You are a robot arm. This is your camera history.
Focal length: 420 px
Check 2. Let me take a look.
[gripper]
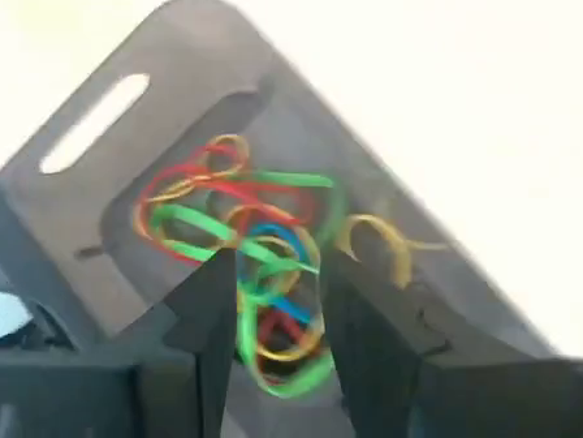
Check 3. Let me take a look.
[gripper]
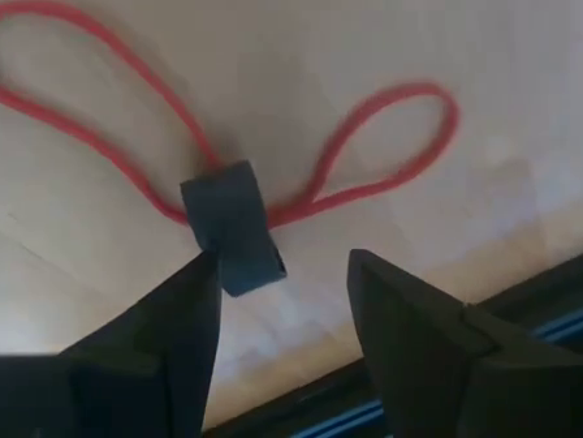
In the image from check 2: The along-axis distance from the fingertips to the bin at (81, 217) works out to 0.11 metres.
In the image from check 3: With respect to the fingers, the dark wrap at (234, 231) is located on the left.
